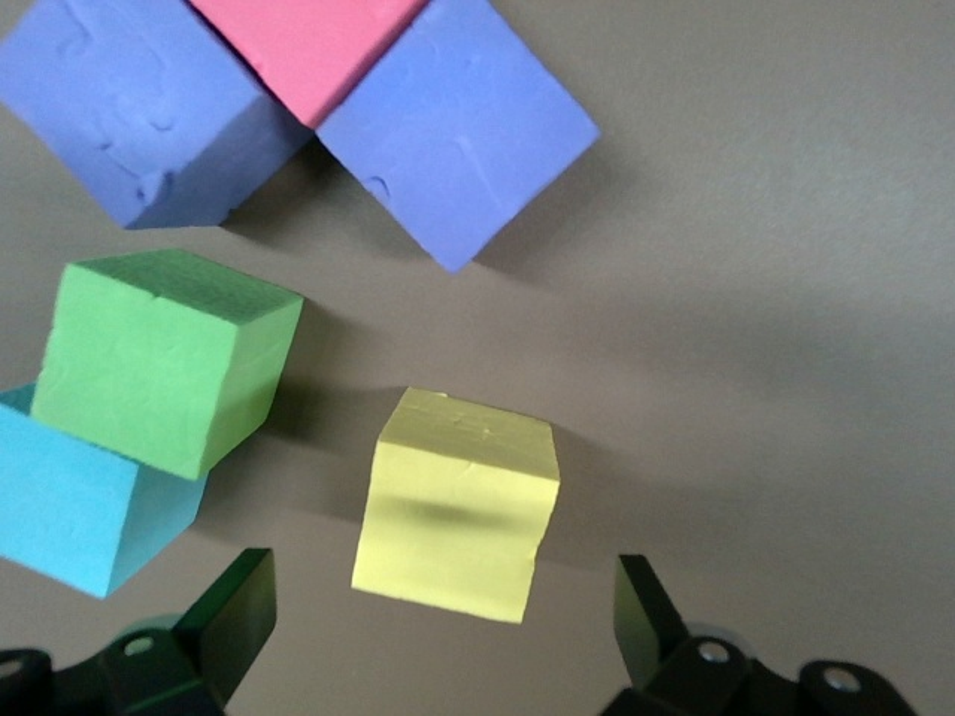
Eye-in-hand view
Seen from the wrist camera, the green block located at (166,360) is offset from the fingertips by 9.3 centimetres to the left.
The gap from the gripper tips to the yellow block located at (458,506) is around 3.5 centimetres.
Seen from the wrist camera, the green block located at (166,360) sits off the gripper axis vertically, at 6.1 centimetres up.
